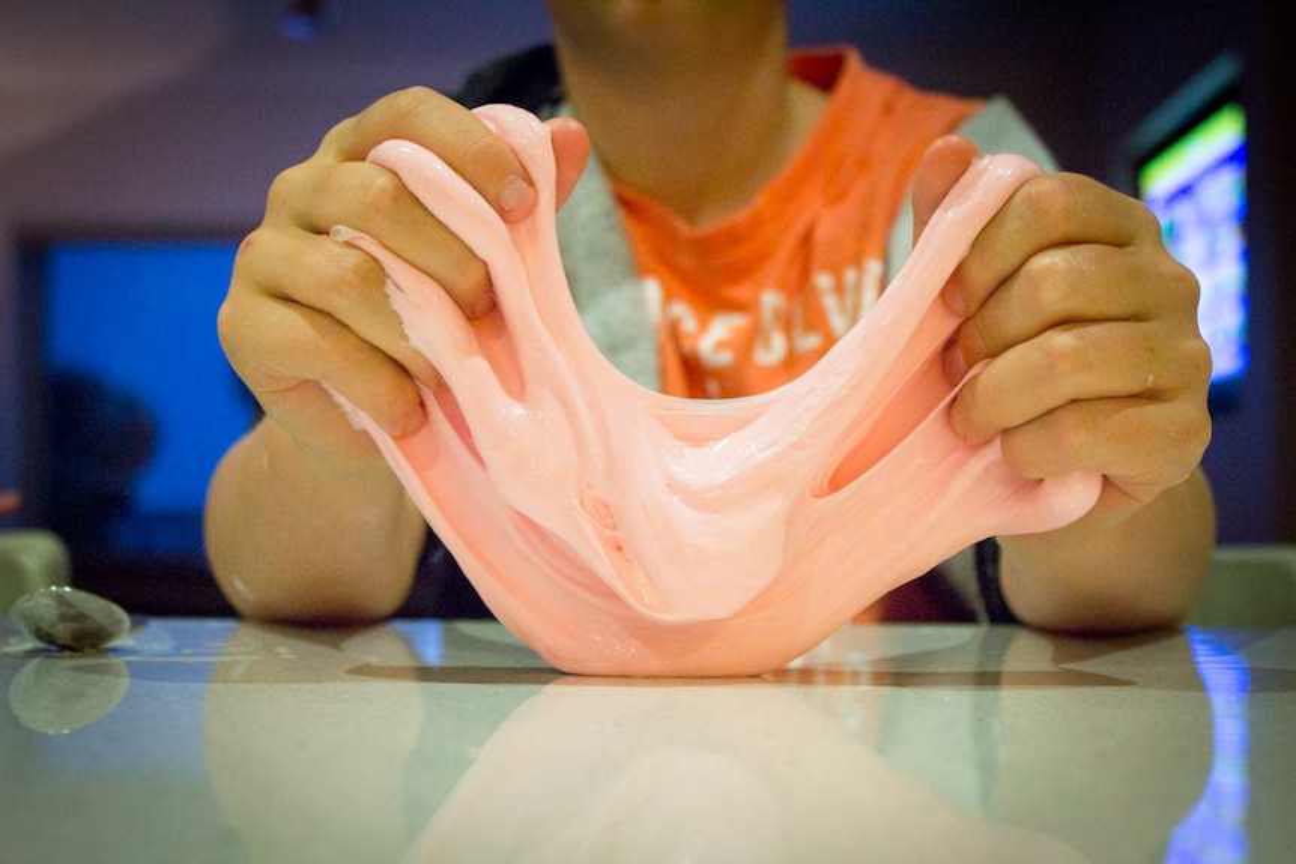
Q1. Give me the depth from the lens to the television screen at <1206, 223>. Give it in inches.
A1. 100.0 in.

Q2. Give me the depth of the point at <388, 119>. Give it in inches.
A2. 31.8 in.

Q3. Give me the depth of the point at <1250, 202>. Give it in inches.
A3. 98.7 in.

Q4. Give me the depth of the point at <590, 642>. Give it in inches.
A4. 33.4 in.

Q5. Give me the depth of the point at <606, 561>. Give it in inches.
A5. 32.1 in.

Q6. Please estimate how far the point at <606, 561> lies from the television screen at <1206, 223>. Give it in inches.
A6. 81.4 in.

